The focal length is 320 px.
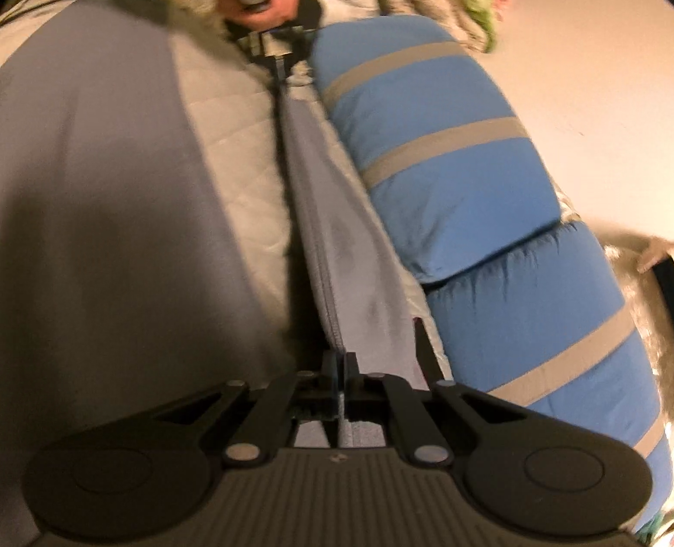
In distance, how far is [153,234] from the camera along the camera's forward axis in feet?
0.428

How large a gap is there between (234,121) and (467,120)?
0.392 meters

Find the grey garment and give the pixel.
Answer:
(339, 249)

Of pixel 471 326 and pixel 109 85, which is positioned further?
pixel 471 326

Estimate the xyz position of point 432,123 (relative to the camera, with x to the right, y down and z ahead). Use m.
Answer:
(0.158, -0.251, 0.477)

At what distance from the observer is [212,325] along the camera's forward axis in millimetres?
136

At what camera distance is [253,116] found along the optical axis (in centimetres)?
31.6

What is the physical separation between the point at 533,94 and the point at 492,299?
77.9cm

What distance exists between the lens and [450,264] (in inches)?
17.73

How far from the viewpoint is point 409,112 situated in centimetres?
48.8

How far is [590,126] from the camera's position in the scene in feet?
2.093

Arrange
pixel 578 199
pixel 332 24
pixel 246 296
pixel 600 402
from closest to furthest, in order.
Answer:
pixel 246 296, pixel 600 402, pixel 332 24, pixel 578 199

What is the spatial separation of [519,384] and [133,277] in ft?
1.440

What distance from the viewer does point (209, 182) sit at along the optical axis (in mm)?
177

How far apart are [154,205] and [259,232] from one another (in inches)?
3.29

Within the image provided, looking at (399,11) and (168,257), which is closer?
(168,257)

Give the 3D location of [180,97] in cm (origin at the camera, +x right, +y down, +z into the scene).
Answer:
(-11.8, -13.4, 19.5)

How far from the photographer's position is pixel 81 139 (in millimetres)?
111
